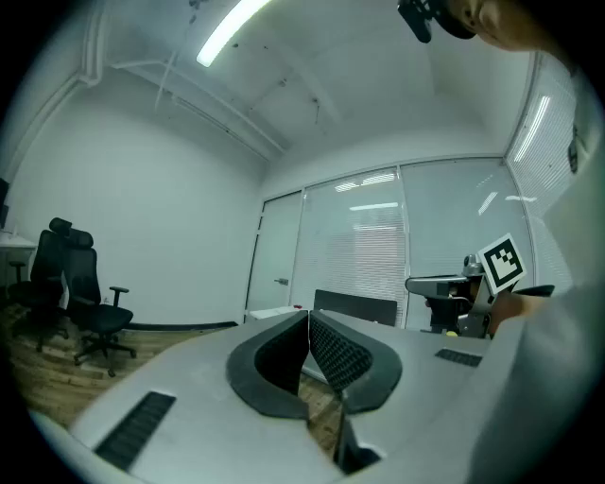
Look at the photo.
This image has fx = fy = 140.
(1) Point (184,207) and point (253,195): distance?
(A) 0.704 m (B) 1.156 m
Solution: (B) 1.156 m
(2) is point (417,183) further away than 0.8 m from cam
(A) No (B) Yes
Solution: (B) Yes
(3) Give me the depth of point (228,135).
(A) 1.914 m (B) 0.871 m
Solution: (A) 1.914 m
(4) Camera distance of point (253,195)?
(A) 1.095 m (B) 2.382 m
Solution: (B) 2.382 m
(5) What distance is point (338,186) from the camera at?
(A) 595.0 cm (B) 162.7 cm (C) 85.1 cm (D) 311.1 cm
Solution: (B) 162.7 cm
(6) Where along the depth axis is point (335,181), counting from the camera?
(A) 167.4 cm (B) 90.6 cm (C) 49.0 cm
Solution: (A) 167.4 cm
